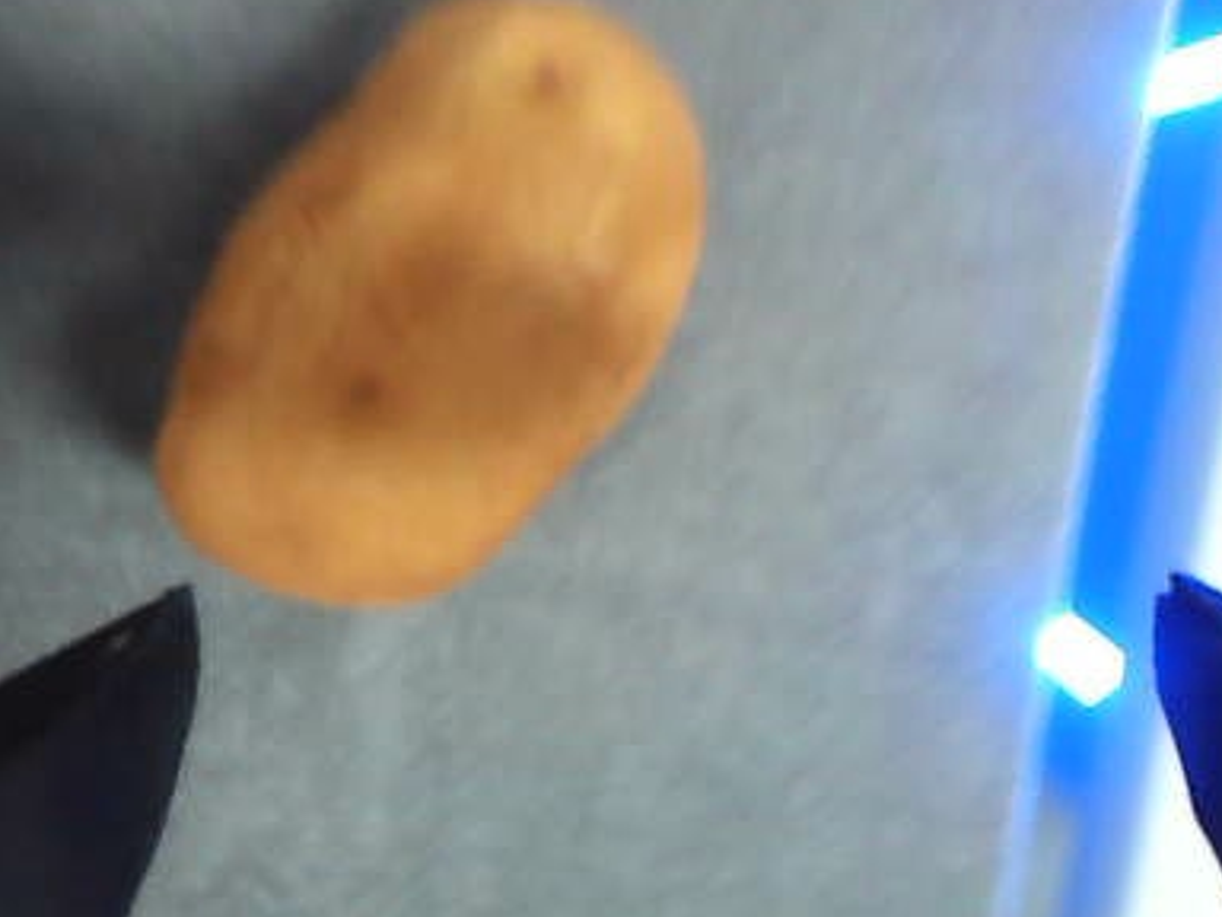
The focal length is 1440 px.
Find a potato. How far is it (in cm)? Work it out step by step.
Pixel: (440, 307)
Edge pixels: (209, 556), (660, 63)
Span in the image = √((660 - 209)² + (556 - 63)²) = 668 px
Actual span ≈ 9.7 cm
Depth = focal length · actual span / span in the image = 1440 · 9.7 / 668 = 20.9 cm
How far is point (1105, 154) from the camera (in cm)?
25.8
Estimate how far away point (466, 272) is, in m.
0.198
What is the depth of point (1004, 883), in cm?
26.7
